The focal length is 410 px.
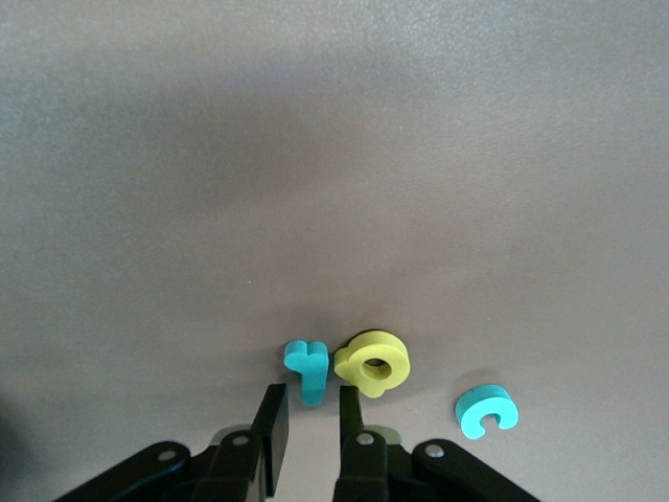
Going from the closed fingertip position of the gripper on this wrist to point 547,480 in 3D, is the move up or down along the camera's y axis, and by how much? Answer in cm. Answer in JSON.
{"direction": "down", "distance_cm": 5.2}

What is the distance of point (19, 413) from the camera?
155 mm

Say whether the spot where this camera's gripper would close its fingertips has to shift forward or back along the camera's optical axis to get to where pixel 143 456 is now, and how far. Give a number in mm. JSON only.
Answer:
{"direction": "back", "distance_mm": 56}

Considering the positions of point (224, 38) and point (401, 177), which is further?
point (401, 177)

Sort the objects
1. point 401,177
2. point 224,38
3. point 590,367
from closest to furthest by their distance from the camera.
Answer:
point 224,38 → point 401,177 → point 590,367

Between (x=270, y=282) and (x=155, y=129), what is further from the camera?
(x=270, y=282)

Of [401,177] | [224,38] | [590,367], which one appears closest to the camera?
[224,38]

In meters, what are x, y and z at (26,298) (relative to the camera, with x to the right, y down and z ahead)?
(-0.105, 0.014, 0.135)

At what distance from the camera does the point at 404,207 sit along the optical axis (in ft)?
0.439

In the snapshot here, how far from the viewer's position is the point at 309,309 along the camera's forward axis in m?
0.147

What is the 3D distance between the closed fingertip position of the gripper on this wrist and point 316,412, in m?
0.006

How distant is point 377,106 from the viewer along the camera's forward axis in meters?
0.119

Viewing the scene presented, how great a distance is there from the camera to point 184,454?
0.362 ft

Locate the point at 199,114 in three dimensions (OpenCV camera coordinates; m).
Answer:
(-0.040, -0.041, 0.116)

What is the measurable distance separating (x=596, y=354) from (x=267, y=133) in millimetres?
160

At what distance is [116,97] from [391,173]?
82 mm

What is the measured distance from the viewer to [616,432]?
0.192 metres

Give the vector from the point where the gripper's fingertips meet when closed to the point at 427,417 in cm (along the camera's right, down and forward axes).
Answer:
(4.9, 0.9, 1.2)

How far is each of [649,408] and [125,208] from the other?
23.6cm

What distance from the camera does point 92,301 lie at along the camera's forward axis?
13.8 centimetres

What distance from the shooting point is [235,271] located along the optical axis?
0.138 meters

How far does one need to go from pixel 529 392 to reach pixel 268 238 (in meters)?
0.132

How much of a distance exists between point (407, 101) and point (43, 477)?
0.207m

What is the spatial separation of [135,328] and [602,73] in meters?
0.174

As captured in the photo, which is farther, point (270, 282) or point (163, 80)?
point (270, 282)

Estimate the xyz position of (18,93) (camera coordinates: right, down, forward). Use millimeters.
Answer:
(-87, -44, 109)

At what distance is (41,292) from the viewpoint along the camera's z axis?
135 mm
